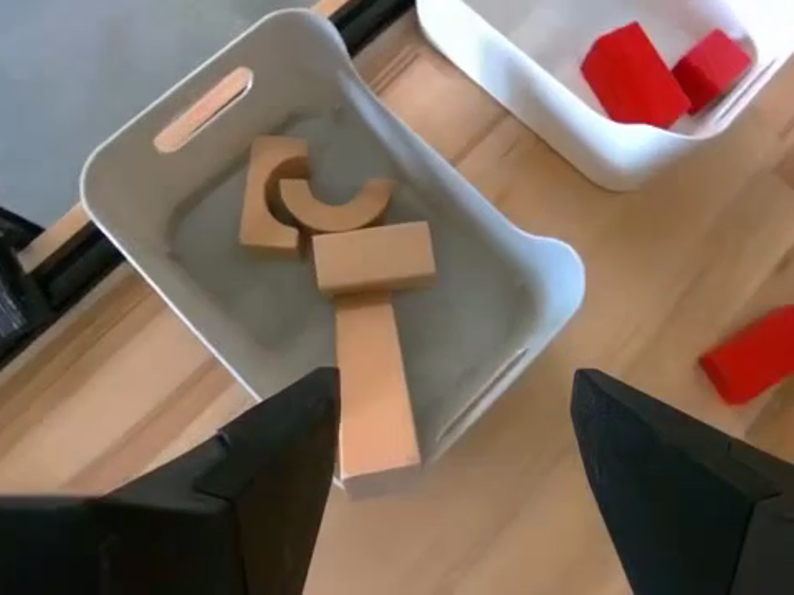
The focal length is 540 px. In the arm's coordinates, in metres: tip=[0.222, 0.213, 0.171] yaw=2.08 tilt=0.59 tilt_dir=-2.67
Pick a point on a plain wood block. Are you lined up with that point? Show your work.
Plain wood block: pixel (374, 258)
Where the gripper would land: (429, 420)
Offset right in the image ≈ -0.029 m
Offset up in the image ≈ 0.081 m
Image right, in the arm's axes = (cos(yaw), sin(yaw)) = (cos(2.08), sin(2.08)) = (-0.487, 0.873)
Image up, in the arm's axes = (-sin(yaw), cos(yaw)) = (-0.873, -0.487)
Move = offset right * image right + offset up * image up = -0.029 * (-0.487, 0.873) + 0.081 * (-0.873, -0.487) = (-0.057, -0.065) m
Target = tip + move = (0.222, 0.213) + (-0.057, -0.065) = (0.165, 0.148) m
Distance to move = sqrt((-0.057)^2 + (-0.065)^2) = 0.086 m
Lined up (within 0.02 m)? 0.086 >= 0.02, so no
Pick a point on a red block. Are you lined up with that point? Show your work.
Red block: pixel (774, 346)
Where the gripper would land: (429, 420)
Offset right in the image ≈ 0.193 m
Offset up in the image ≈ 0.040 m
Image right, in the arm's axes = (cos(yaw), sin(yaw)) = (cos(2.08), sin(2.08)) = (-0.487, 0.873)
Image up, in the arm's axes = (-sin(yaw), cos(yaw)) = (-0.873, -0.487)
Move = offset right * image right + offset up * image up = 0.193 * (-0.487, 0.873) + 0.040 * (-0.873, -0.487) = (-0.129, 0.149) m
Target = tip + move = (0.222, 0.213) + (-0.129, 0.149) = (0.093, 0.362) m
Distance to move = sqrt((-0.129)^2 + 0.149^2) = 0.197 m
Lined up (within 0.02 m)? 0.197 >= 0.02, so no
